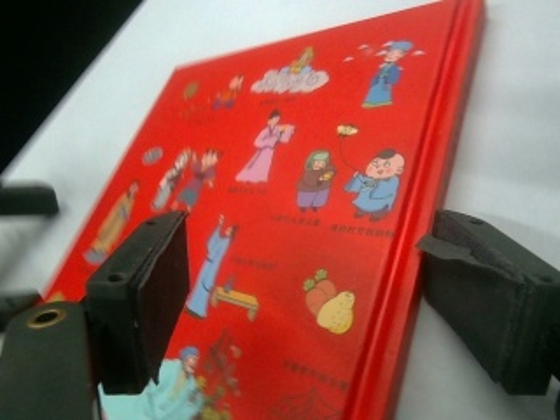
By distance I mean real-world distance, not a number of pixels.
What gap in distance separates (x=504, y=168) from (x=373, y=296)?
60 mm

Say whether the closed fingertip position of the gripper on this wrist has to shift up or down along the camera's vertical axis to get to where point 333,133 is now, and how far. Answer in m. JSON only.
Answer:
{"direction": "up", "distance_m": 0.032}

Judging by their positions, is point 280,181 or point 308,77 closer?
point 280,181

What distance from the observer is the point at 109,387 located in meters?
0.069

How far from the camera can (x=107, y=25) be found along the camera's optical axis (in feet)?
3.369

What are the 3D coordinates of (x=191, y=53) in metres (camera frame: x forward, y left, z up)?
(0.267, 0.062, 0.111)

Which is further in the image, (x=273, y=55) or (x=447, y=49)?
(x=273, y=55)

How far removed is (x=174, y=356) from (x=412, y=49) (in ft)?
0.401

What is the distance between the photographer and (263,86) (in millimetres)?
173

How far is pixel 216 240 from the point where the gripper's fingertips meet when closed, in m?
0.037

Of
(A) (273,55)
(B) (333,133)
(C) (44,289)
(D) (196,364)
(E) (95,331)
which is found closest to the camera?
(E) (95,331)

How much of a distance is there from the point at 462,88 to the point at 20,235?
0.908 ft

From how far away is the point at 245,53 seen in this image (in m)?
0.194

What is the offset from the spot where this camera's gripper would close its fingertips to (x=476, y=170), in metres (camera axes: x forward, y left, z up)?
(0.003, -0.053, 0.019)

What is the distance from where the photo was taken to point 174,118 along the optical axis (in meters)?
0.201

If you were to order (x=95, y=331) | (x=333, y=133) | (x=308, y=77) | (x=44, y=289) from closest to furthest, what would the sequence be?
1. (x=95, y=331)
2. (x=333, y=133)
3. (x=308, y=77)
4. (x=44, y=289)

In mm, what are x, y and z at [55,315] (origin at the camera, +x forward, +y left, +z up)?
(66, 40, -19)

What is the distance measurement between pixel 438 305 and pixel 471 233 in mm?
18

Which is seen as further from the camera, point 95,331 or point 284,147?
point 284,147

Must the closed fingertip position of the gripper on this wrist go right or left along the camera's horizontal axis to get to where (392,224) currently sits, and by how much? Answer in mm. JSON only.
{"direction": "right", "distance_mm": 21}

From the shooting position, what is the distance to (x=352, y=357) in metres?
0.083

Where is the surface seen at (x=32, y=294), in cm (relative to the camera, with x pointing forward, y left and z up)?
(17.8, 11.8, -4.1)

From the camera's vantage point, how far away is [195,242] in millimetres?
143

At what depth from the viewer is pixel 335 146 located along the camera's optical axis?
0.122m

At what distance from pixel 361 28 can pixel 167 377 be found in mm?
145

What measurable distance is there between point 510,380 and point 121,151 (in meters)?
0.236

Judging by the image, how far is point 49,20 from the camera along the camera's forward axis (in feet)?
3.043
